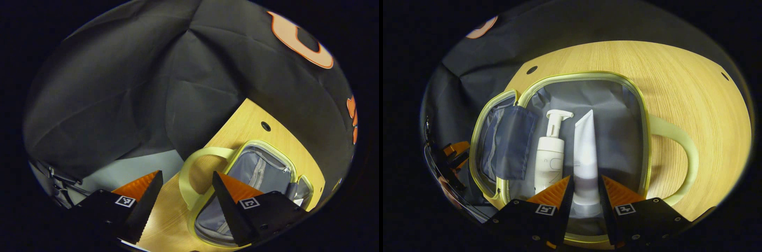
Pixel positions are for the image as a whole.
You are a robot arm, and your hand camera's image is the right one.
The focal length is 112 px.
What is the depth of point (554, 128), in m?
0.19
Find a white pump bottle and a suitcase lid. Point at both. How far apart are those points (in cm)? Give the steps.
White pump bottle: at (550, 153), depth ≈ 16.2 cm
Suitcase lid: at (506, 146), depth ≈ 16.9 cm
Gap in the image plane ≈ 9.4 cm
Depth gap = 16.9 - 16.2 = 0.7 cm
Total distance = √(gap in the image plane² + depth gap²) = √(9.4² + 0.7²) = 9.4 cm
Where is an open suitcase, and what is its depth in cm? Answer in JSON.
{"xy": [583, 77], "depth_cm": 17.4}
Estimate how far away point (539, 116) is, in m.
0.23
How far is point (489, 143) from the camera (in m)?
0.24
